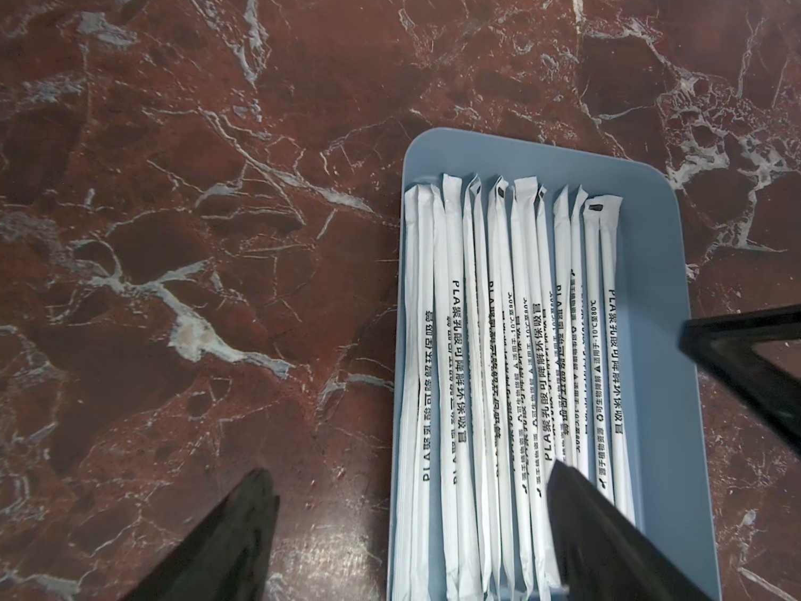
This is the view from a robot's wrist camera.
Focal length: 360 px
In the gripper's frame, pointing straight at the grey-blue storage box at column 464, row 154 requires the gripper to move up.
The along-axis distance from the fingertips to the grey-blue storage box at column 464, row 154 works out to 7in.
